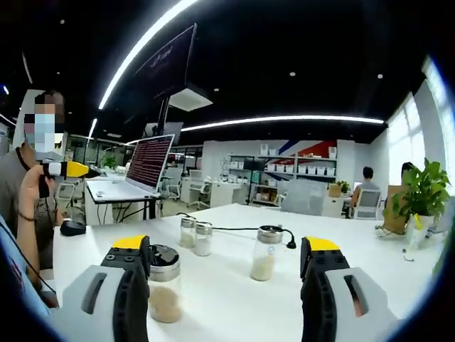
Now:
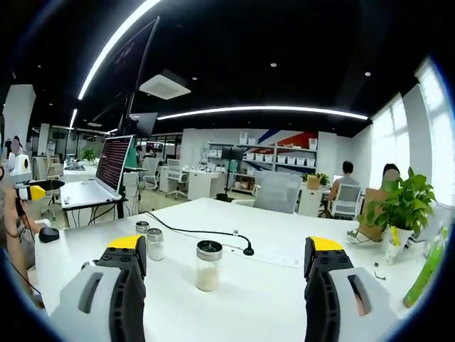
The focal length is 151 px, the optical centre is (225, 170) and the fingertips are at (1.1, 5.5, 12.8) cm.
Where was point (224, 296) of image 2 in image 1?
[278, 285]
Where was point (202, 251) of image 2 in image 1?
[265, 232]
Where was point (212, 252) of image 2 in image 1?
[274, 233]
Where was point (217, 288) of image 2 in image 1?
[271, 277]
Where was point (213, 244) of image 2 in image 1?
[274, 227]
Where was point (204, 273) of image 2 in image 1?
[262, 261]
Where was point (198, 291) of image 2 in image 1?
[252, 280]
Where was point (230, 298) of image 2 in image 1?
[286, 286]
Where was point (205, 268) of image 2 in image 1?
[261, 256]
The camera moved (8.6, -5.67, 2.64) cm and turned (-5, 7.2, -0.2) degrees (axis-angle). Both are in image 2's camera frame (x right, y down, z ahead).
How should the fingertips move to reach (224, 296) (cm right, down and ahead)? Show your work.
Match in image 1: (278, 285)
Lens distortion: too large to triangulate
Estimated depth ≈ 24.7 cm
Right of the camera ≈ -0.3 cm
Down from the camera ≈ 27.9 cm
Offset = (right, down, depth) − fingertips = (-0.3, 27.9, 24.7) − (1.1, 5.5, 12.8) = (-1.4, 22.4, 11.9) cm
Is that point where the fingertips would close? no
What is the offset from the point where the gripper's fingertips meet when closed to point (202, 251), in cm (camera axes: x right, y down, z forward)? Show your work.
Match in image 1: (265, 232)
Lens distortion: too large to triangulate
Estimated depth ≈ 25.6 cm
Right of the camera ≈ -4.5 cm
Down from the camera ≈ 15.3 cm
Offset = (right, down, depth) − fingertips = (-4.5, 15.3, 25.6) − (1.1, 5.5, 12.8) = (-5.6, 9.8, 12.8) cm
Is that point where the fingertips would close? no
